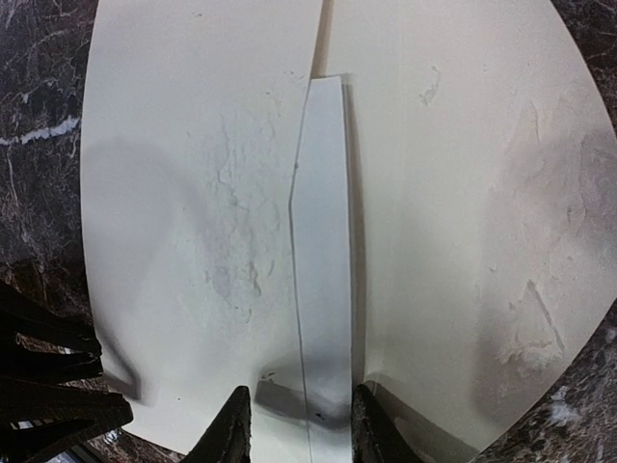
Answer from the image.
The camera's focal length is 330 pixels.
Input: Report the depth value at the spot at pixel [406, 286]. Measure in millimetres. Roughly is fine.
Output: about 83 millimeters
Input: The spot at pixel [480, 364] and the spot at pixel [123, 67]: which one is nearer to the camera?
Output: the spot at pixel [480, 364]
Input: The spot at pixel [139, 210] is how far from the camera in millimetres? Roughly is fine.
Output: about 110 millimeters
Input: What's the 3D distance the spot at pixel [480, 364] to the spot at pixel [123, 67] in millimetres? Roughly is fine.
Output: about 159 millimeters
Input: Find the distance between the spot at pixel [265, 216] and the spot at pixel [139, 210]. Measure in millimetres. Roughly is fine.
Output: about 52 millimeters
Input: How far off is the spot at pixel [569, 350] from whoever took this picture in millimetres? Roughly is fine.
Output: about 71 millimeters
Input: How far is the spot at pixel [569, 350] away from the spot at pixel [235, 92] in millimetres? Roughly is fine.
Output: about 126 millimeters
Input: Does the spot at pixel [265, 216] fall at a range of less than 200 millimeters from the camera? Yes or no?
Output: yes
